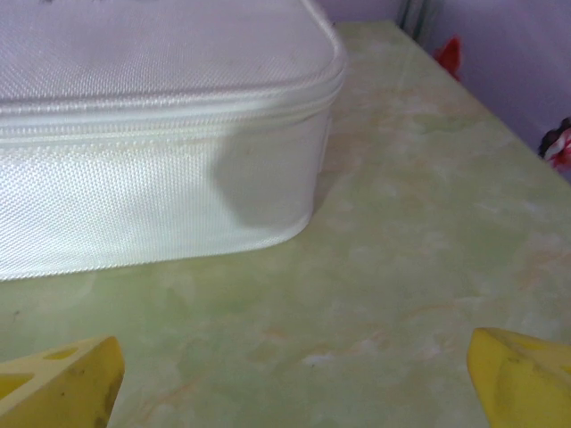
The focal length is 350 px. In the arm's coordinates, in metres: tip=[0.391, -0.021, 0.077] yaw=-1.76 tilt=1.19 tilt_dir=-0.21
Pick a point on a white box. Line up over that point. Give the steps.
White box: pixel (161, 134)
Spot straight below the gripper: (286, 413)
Error right in the image ≈ -0.048 m
Error up in the image ≈ 0.070 m
Image right, in the arm's axes = (cos(yaw), sin(yaw)) = (cos(-1.76), sin(-1.76)) = (-0.188, -0.982)
Image up, in the arm's axes = (-sin(yaw), cos(yaw)) = (0.982, -0.188)
Move = error right × image right + error up × image up = -0.048 × (-0.188, -0.982) + 0.070 × (0.982, -0.188) = (0.078, 0.034) m
Goal = tip + move = (0.391, -0.021) + (0.078, 0.034) = (0.469, 0.013) m
Length of the move = √(0.078² + 0.034²) = 0.085 m
Lined up before moving (within 0.02 m)? 0.085 ≥ 0.02, so no
